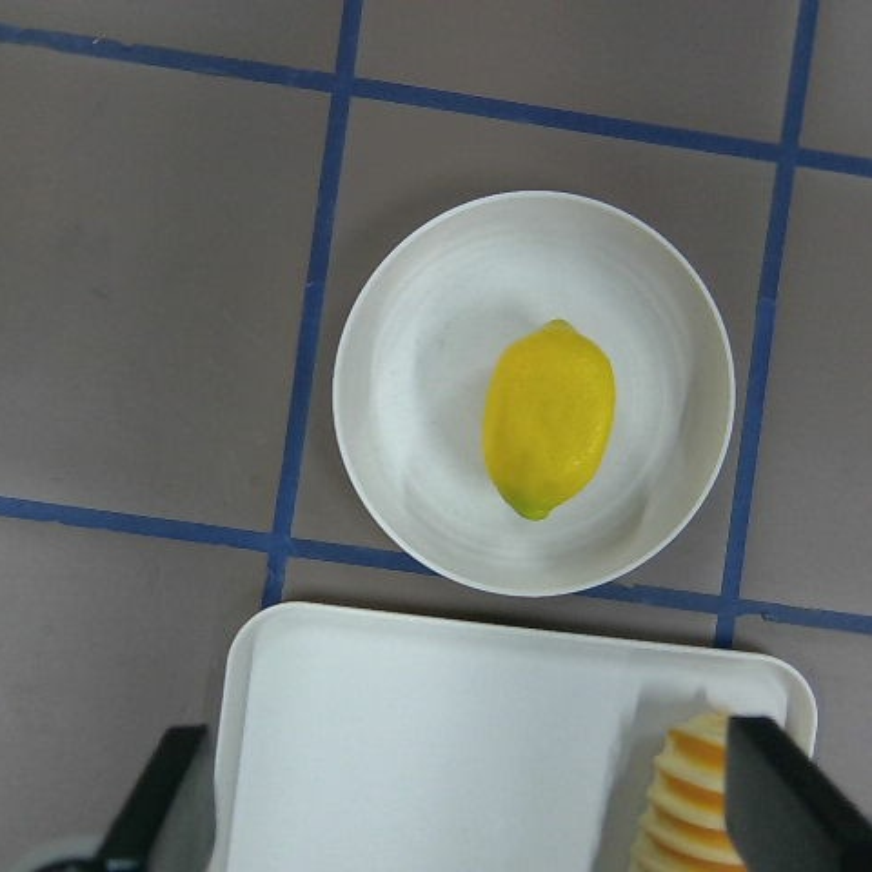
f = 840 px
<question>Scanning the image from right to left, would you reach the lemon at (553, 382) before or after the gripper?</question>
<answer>Before</answer>
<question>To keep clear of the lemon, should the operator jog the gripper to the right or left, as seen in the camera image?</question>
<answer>Left</answer>
